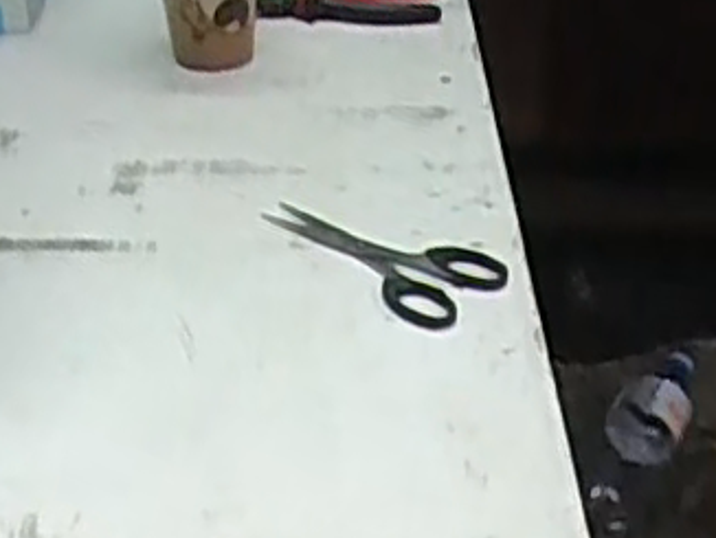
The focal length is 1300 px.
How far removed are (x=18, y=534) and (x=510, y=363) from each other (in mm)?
243

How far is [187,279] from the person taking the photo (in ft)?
2.36

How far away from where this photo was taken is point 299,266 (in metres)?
0.73

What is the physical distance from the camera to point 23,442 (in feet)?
2.02

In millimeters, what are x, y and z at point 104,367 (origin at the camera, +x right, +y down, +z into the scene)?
(-124, 48, 661)

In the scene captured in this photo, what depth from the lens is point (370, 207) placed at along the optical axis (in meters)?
0.78

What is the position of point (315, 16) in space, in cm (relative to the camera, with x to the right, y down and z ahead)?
(-3.4, -20.0, 102.7)

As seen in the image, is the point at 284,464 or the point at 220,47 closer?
the point at 284,464

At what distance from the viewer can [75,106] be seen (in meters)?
0.90

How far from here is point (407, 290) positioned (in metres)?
0.70

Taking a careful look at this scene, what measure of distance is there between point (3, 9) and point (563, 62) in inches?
19.57

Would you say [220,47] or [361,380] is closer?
[361,380]

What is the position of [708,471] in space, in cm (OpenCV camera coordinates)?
(40.6, 23.6, 148.3)

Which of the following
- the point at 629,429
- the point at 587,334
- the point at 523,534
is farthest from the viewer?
the point at 587,334

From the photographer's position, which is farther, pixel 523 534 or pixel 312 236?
pixel 312 236

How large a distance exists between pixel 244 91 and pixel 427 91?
0.416ft

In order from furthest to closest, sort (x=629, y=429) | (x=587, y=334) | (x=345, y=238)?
1. (x=587, y=334)
2. (x=629, y=429)
3. (x=345, y=238)

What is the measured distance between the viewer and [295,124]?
33.67 inches

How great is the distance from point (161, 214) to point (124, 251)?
3.7cm

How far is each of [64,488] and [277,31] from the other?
49.5 centimetres

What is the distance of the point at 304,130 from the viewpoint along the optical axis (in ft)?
2.79

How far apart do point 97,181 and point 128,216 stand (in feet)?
0.15

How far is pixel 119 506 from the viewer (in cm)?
58.0
